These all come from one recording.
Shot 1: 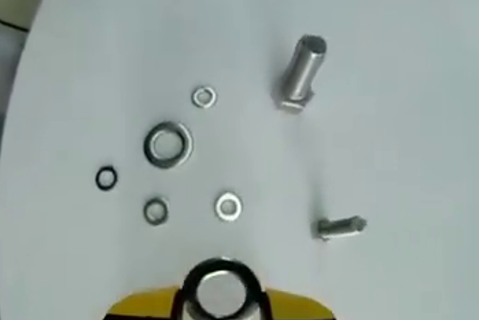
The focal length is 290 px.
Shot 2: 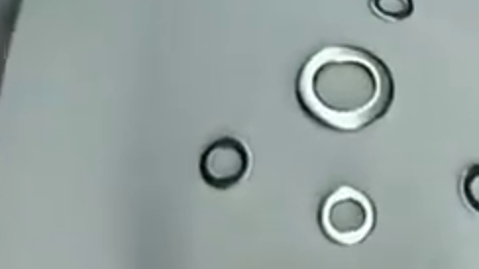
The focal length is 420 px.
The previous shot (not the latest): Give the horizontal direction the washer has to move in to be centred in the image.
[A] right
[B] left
A
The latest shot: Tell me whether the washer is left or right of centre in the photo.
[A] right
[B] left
A
